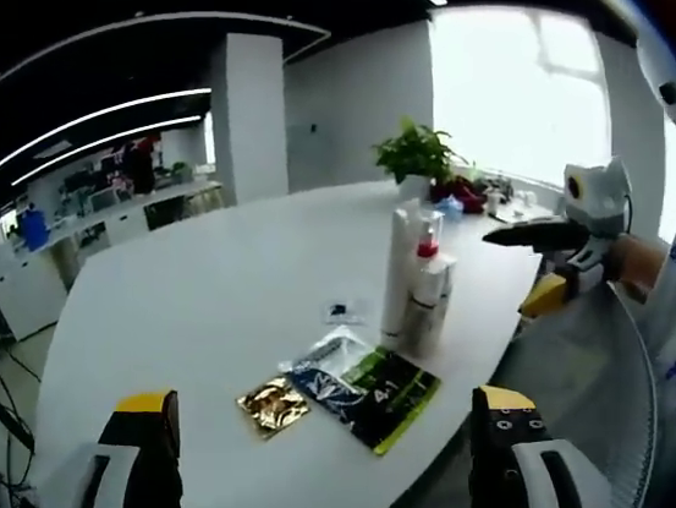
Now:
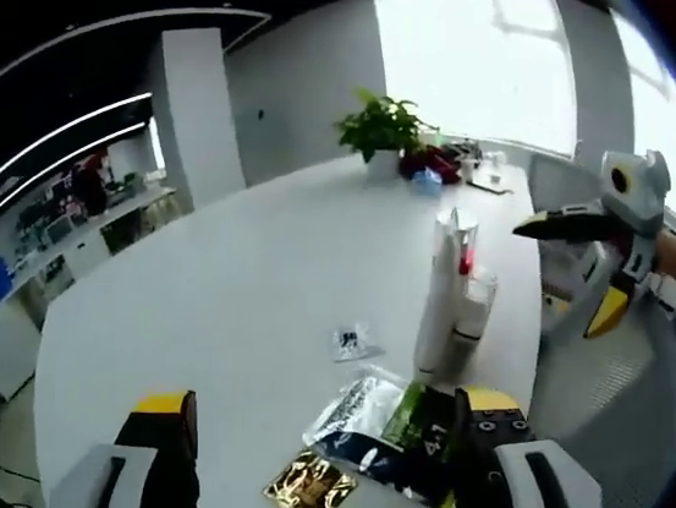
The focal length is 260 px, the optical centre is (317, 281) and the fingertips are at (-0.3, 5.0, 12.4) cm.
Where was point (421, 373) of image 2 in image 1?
[386, 337]
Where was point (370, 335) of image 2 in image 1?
[358, 309]
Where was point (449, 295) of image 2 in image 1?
[402, 267]
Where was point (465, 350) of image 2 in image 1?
[421, 317]
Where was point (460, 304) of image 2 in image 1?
[414, 276]
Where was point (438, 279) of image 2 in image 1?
[393, 250]
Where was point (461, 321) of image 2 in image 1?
[416, 290]
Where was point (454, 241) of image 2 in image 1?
[405, 223]
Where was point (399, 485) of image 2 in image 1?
[347, 418]
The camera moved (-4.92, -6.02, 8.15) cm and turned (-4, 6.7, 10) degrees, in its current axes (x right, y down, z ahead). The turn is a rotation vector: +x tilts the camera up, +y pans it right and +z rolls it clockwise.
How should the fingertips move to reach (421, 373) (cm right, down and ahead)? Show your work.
In image 1: (386, 337)
Lens distortion: too large to triangulate
Depth ≈ 23.5 cm
Right of the camera ≈ 10.5 cm
Down from the camera ≈ 9.3 cm
Offset = (right, down, depth) - fingertips = (10.5, 9.3, 23.5) - (-0.3, 5.0, 12.4) = (10.8, 4.3, 11.1) cm
Would closing now pinch that exact spot? no
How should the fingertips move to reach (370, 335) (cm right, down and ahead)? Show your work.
In image 1: (358, 309)
Lens distortion: small
Corrected for the turn = (358, 309) rotated by (4, -6.7, -10) degrees = (330, 286)
Disparity in y = 286 - 335 = -49 px
Pixels from centre = 286 - 281 = 5 px
Depth = (focal length · move down - pixels from centre · move ahead) / disparity = (260 · (-6.02) - 5 · 8.15) / (-49) = (-1565.2 - 40.75) / (-49) = -1605.95 / (-49) = 32.8 cm
Right of the camera ≈ 7.0 cm
Down from the camera ≈ 7.0 cm
Offset = (right, down, depth) - fingertips = (7.0, 7.0, 32.8) - (-0.3, 5.0, 12.4) = (7.3, 2.0, 20.4) cm
Would closing now pinch that exact spot? no
